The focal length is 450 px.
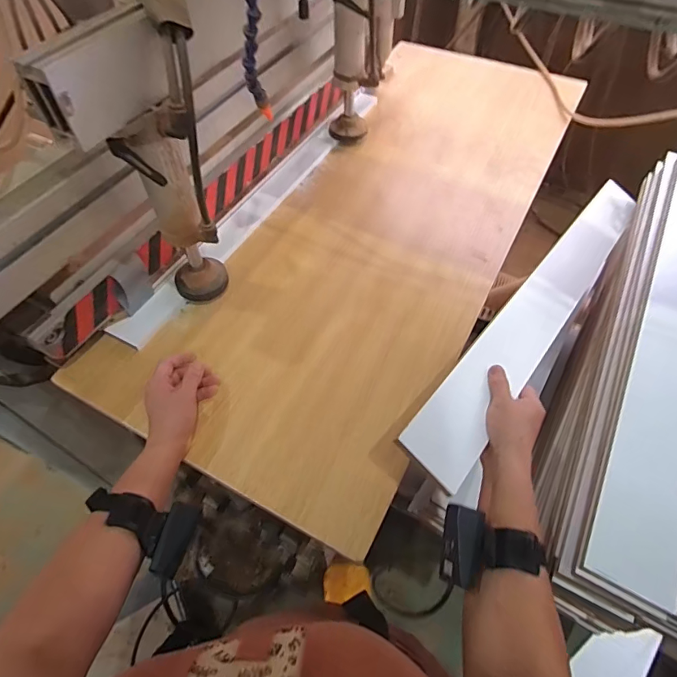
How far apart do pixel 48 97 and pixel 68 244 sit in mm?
188

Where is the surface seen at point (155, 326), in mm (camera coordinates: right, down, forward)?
(-271, -18, 666)

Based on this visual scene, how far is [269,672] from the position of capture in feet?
0.984

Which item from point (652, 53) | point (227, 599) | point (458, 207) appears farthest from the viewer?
point (227, 599)

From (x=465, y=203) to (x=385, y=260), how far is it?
8.07 inches

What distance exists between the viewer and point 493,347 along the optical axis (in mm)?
548

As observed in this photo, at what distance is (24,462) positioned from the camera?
159.8 centimetres

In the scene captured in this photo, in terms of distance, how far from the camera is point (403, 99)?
1.042 meters

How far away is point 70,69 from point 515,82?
3.325 feet

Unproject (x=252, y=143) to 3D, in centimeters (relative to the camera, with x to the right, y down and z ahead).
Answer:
(-14.9, -34.0, 78.6)

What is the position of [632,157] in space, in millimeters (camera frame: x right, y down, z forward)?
(1256, -773, 1930)

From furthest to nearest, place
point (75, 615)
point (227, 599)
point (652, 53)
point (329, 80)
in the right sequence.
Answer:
point (227, 599)
point (329, 80)
point (652, 53)
point (75, 615)

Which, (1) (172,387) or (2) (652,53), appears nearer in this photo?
(1) (172,387)

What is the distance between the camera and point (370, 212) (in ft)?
2.658

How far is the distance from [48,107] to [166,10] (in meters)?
0.141

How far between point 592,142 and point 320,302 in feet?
6.170

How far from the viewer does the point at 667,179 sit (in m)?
0.777

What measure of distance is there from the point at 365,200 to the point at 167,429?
533 millimetres

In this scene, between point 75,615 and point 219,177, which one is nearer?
point 75,615

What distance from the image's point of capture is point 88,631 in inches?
15.25

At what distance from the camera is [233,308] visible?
0.687 m

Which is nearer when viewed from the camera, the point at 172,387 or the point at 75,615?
the point at 75,615

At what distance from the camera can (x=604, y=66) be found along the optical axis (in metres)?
1.709
